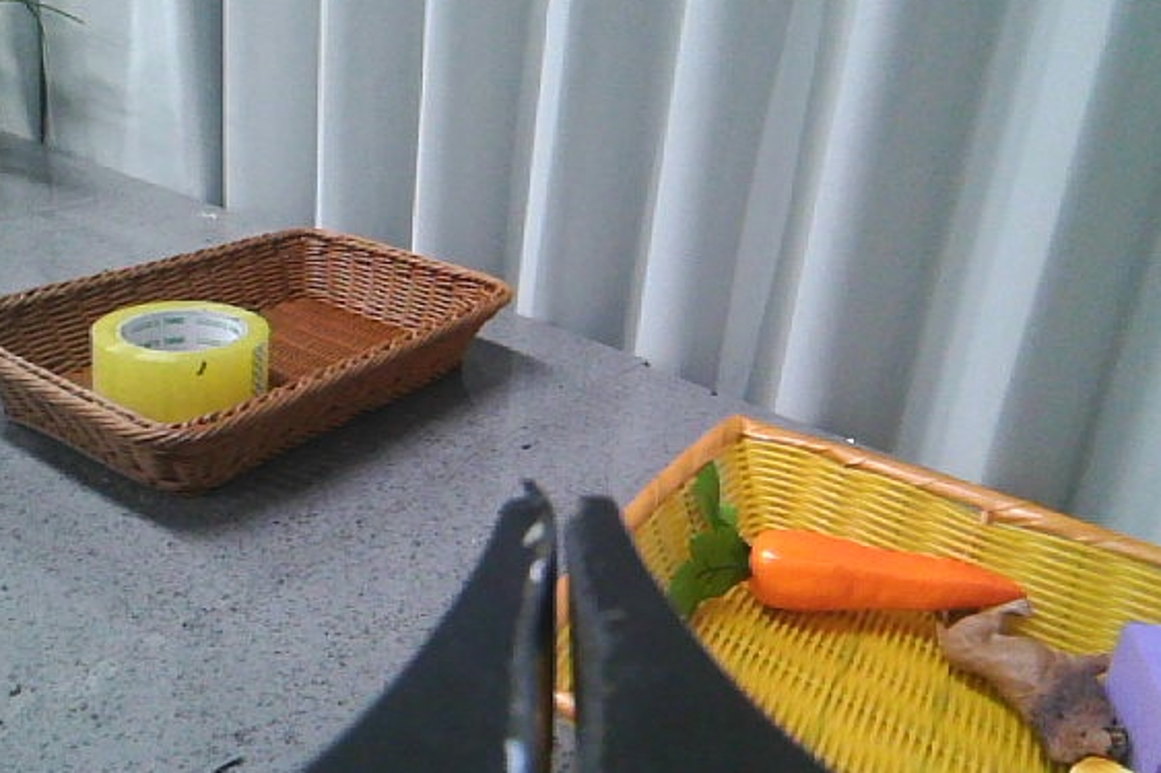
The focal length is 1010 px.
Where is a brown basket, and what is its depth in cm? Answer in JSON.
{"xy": [372, 320], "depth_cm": 84.9}
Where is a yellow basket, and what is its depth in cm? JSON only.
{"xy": [863, 685], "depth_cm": 49.0}
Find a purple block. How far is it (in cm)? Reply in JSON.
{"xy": [1159, 677], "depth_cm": 43.0}
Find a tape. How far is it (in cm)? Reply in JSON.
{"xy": [174, 361], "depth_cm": 62.7}
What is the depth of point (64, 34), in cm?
124.4
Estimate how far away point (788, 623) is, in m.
0.529
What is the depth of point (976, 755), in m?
0.453
